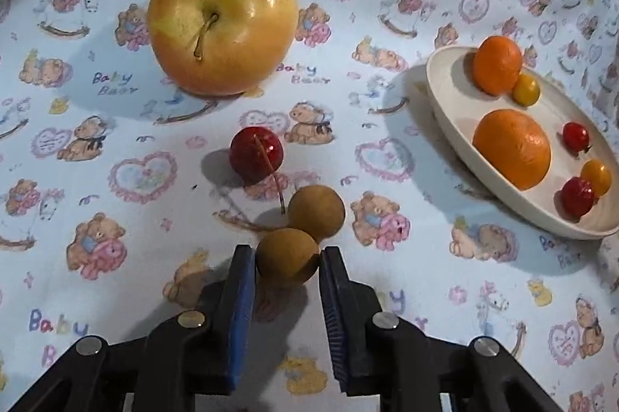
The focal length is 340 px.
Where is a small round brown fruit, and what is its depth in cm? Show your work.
Position in the image: (287, 253)
Edges: (287, 227), (287, 286)
Span in the image = 286 − 227 = 59 px
Real span ≈ 2.2 cm
Depth = focal length × real span ÷ span in the image = 340 × 2.2 ÷ 59 = 12.7 cm
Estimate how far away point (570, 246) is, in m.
0.15
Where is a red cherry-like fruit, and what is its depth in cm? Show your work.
Position in the image: (256, 154)
Edges: (240, 130), (271, 176)
Span in the image = √((271 − 240)² + (176 − 130)²) = 55 px
Real span ≈ 2.6 cm
Depth = focal length × real span ÷ span in the image = 340 × 2.6 ÷ 55 = 16.1 cm
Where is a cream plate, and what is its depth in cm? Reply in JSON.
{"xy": [528, 214], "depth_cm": 14.6}
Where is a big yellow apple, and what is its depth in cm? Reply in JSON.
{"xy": [221, 20], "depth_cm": 16.3}
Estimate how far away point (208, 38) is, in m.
0.16
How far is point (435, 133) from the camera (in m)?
0.21
